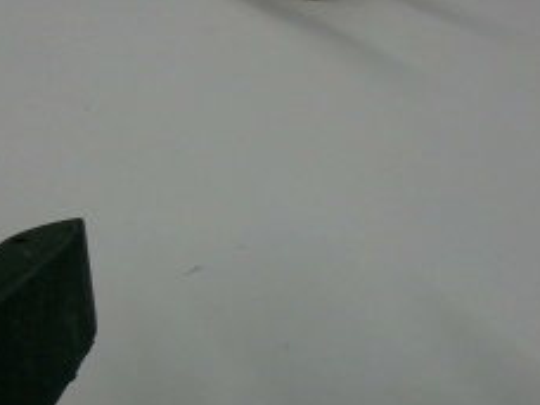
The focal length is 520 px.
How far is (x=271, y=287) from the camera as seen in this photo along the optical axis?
0.172m

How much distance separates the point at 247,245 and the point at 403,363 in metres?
0.067

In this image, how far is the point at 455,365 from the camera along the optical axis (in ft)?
0.500

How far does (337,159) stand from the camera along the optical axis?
22.2 cm

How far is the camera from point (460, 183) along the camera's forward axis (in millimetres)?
212

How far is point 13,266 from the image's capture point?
74mm

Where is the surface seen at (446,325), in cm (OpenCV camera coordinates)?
(5.7, 4.0, 16.2)

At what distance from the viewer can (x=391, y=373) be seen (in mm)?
150

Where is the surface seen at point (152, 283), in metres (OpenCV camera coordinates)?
(-0.038, 0.027, 0.172)

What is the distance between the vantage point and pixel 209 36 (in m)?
0.298

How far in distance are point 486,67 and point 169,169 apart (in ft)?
0.618

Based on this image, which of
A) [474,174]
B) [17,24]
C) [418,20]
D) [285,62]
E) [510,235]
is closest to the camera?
[510,235]

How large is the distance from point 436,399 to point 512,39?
0.822 ft

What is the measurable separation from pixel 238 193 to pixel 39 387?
136mm

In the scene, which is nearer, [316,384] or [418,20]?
[316,384]

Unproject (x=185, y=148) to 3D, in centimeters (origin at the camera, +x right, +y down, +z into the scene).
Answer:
(-3.6, -2.3, 22.4)

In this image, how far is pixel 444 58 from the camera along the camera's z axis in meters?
0.289

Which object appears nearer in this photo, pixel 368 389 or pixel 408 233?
pixel 368 389

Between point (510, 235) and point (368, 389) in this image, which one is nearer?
point (368, 389)

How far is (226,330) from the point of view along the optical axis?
0.160 meters

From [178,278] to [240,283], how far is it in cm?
2.1

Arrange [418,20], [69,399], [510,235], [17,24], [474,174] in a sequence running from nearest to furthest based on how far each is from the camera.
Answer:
[69,399] < [510,235] < [474,174] < [17,24] < [418,20]
